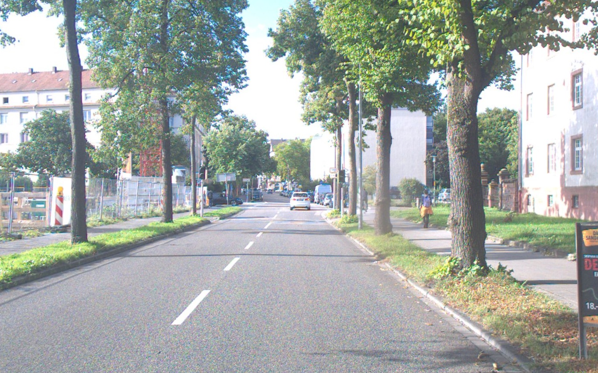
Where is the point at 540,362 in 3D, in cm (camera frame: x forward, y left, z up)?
(613, -213, -147)

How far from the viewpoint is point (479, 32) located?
1160 centimetres

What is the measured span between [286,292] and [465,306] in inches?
118

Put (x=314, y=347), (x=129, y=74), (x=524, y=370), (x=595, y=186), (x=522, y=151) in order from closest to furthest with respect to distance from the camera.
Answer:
(x=524, y=370)
(x=314, y=347)
(x=129, y=74)
(x=595, y=186)
(x=522, y=151)

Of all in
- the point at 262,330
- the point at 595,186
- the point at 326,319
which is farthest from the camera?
the point at 595,186

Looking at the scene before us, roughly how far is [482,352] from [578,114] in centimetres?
3377

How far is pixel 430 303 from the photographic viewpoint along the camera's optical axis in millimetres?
9925

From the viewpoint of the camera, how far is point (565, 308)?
8634 mm

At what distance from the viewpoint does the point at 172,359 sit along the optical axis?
21.4ft

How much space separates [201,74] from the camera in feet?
97.8

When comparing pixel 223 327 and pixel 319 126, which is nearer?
pixel 223 327

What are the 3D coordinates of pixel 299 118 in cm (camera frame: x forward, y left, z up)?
(4964, -5, 456)

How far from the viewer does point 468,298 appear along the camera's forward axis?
31.2 feet

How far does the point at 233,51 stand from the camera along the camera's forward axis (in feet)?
99.7

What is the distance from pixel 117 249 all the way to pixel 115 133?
1040cm

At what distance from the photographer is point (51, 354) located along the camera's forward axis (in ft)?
22.5

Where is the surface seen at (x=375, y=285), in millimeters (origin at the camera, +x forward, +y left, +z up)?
(12045, -1324, -1618)

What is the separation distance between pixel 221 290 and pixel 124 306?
1.84 metres

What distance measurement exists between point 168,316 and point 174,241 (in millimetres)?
15320

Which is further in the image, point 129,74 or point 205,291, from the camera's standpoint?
point 129,74

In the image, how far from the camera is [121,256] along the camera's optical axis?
17.8m

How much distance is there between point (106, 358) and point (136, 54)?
23.6 meters

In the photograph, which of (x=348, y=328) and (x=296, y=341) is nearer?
(x=296, y=341)
